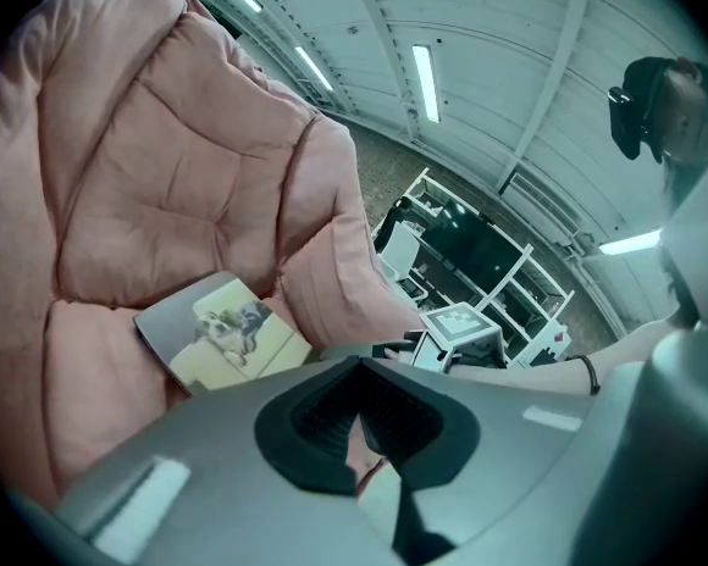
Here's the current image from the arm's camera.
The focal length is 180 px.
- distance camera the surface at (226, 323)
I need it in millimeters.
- about 233 millimeters
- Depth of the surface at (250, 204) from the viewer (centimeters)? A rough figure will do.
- about 33 centimeters
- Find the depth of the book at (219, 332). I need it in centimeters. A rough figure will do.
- about 22 centimeters
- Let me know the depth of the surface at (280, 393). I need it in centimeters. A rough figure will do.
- about 7 centimeters
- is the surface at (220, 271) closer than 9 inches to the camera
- no
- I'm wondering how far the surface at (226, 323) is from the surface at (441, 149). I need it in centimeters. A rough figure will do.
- about 486 centimeters
